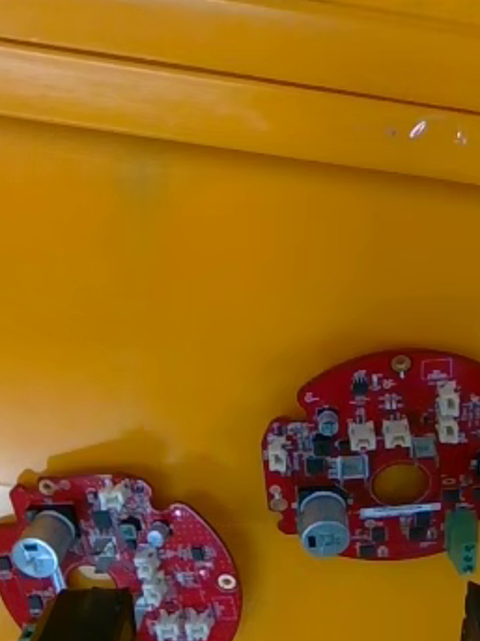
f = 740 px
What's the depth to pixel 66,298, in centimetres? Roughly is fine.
24
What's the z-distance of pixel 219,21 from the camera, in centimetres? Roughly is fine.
15
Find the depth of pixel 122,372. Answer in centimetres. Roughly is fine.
25
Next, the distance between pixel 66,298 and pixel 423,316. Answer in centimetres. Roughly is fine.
12
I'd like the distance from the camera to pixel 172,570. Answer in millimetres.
263
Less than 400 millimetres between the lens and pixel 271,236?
Yes.
